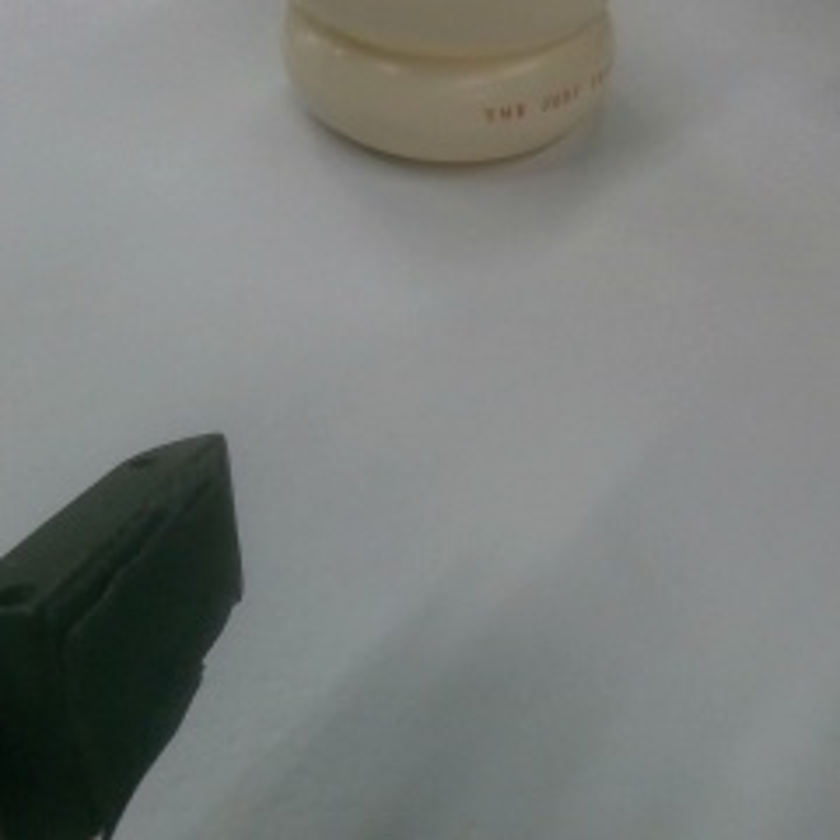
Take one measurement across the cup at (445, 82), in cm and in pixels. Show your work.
Physical size: about 9.2 cm
Edges: (292, 82), (603, 82)
Size in the image = 603 - 292 = 311 px
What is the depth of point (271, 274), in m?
0.20
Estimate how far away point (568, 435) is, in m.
0.17
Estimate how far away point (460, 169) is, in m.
0.23
